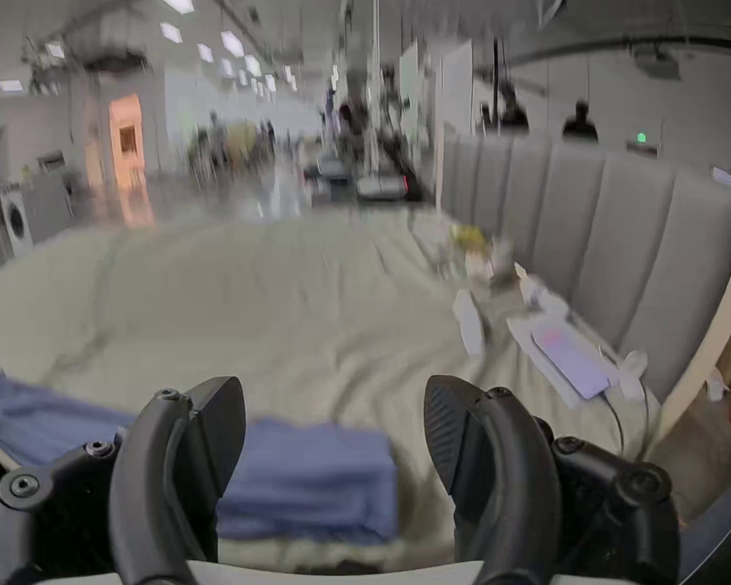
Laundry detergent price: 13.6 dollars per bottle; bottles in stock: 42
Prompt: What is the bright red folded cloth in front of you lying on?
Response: The cloth is blue, and it's on the bed.

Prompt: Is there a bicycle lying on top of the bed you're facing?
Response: No, there is no bicycle on the bed.

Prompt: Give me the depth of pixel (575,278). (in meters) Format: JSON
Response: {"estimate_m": 0.520}

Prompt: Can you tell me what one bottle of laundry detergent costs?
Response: One bottle of laundry detergent costs 13.6 dollars.

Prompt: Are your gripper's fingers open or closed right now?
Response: Your gripper is open, with a wide gap between its fingers.

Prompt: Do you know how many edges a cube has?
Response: A cube has twelve edges.

